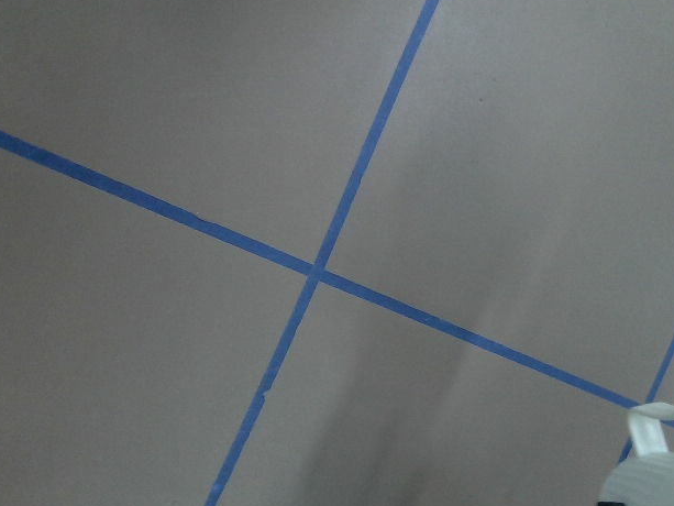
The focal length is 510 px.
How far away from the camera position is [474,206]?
43.6 centimetres

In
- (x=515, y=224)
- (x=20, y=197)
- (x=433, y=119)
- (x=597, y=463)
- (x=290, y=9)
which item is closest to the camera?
(x=20, y=197)

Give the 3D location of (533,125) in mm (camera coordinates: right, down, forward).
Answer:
(171, -110, 445)

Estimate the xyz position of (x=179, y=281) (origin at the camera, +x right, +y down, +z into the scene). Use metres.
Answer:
(-0.113, 0.020, 0.368)

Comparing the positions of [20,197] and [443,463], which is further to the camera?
[443,463]

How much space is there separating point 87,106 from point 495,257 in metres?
0.338

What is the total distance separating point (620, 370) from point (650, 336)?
0.048m

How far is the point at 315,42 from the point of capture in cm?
37.9

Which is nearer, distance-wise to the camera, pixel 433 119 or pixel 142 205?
pixel 142 205

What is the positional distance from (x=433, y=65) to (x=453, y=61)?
0.018m

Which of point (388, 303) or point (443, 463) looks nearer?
point (388, 303)

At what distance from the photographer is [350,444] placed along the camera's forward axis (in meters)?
0.425

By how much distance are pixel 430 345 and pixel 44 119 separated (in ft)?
1.097

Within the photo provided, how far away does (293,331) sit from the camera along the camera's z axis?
0.399 m

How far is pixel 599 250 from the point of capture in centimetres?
48.4

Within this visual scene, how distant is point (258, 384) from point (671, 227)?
0.430 meters

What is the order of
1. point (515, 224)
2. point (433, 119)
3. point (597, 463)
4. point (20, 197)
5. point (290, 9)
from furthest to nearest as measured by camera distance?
point (597, 463), point (515, 224), point (433, 119), point (290, 9), point (20, 197)

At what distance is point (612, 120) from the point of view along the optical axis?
47.1 cm

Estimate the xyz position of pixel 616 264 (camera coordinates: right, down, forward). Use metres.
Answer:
(0.269, 0.011, 0.492)

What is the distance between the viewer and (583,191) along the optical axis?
0.470 m

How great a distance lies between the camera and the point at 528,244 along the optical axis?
0.458 meters

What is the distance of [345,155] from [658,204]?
0.326 meters

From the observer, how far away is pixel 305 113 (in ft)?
1.255
